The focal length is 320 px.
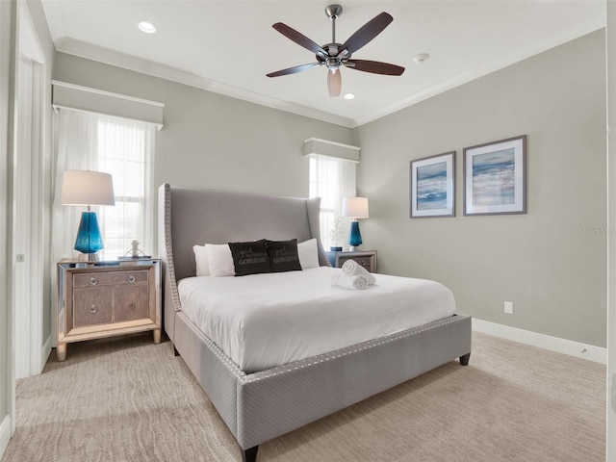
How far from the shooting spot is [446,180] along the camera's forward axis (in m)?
3.87

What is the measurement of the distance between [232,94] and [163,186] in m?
1.57

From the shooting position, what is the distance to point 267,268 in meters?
3.33

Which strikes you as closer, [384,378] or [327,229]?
[384,378]

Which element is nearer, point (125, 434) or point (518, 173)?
point (125, 434)

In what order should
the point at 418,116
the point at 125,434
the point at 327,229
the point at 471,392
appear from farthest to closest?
the point at 327,229
the point at 418,116
the point at 471,392
the point at 125,434

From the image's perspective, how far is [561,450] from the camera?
165 centimetres

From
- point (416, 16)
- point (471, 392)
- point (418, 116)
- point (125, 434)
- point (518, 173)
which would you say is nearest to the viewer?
point (125, 434)

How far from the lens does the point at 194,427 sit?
6.01ft

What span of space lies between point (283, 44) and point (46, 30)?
6.50 feet

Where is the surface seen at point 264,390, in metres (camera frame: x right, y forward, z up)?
(-0.21, 1.56, -0.77)

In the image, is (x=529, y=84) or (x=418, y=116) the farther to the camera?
(x=418, y=116)

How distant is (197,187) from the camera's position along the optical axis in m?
3.81

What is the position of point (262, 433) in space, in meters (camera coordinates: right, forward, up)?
(-0.22, 1.55, -0.97)

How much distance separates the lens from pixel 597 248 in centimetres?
272

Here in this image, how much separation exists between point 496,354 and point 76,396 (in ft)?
10.8

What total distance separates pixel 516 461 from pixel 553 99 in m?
3.00

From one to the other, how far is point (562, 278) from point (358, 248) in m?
2.50

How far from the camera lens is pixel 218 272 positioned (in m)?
3.16

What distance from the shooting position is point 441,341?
7.94 ft

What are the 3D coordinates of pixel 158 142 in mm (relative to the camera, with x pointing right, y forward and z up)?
(-1637, 3551, 963)

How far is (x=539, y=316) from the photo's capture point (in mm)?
3082

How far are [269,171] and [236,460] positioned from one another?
338 centimetres
